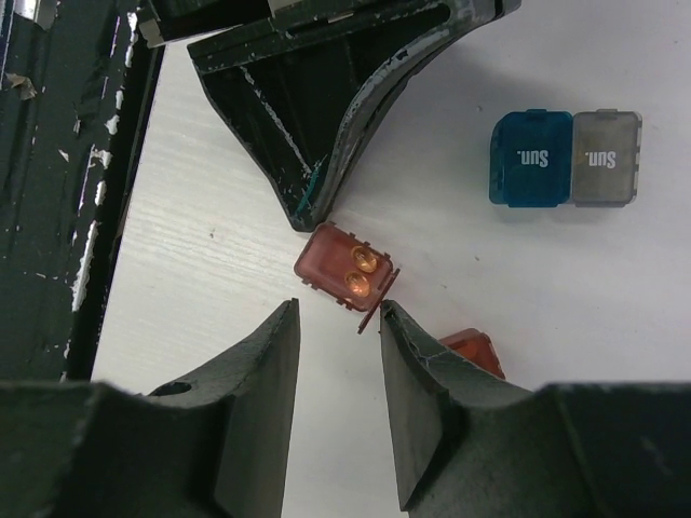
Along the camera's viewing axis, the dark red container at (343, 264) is 182 millimeters out.
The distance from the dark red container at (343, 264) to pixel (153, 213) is 101 millimeters.
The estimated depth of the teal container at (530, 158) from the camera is 175 millimeters.
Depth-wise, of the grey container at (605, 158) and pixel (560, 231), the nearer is the grey container at (605, 158).
